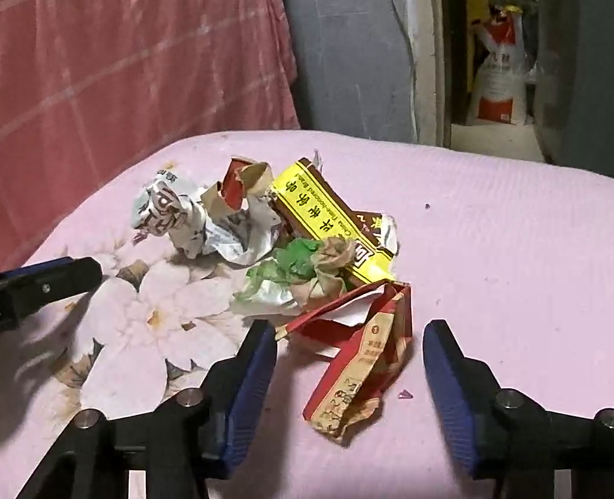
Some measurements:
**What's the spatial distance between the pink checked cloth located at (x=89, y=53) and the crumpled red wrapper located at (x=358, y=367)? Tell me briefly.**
Somewhere around 35.8 centimeters.

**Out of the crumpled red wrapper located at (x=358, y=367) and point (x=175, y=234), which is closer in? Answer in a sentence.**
The crumpled red wrapper located at (x=358, y=367) is nearer.

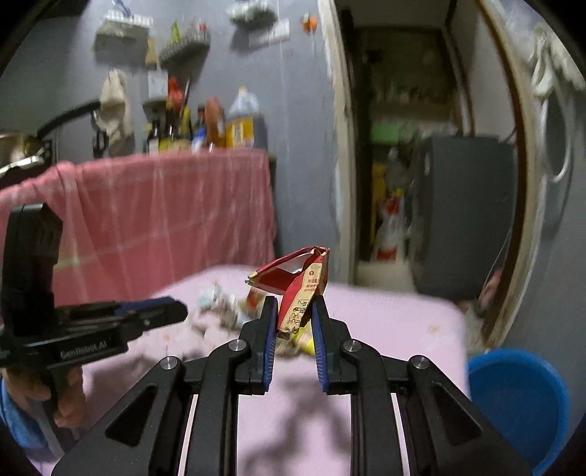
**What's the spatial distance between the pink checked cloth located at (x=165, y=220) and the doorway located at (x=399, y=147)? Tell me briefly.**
Somewhere around 156.5 centimeters.

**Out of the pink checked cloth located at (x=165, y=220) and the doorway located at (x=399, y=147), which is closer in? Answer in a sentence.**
The pink checked cloth is nearer.

